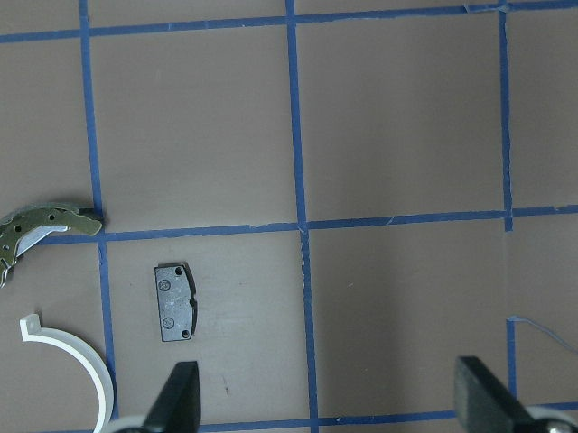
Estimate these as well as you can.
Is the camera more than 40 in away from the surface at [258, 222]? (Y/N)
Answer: N
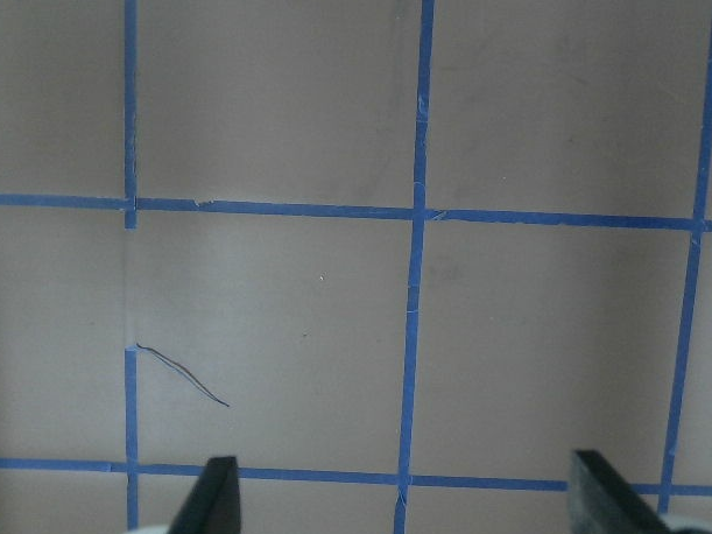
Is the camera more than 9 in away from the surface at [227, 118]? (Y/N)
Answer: Y
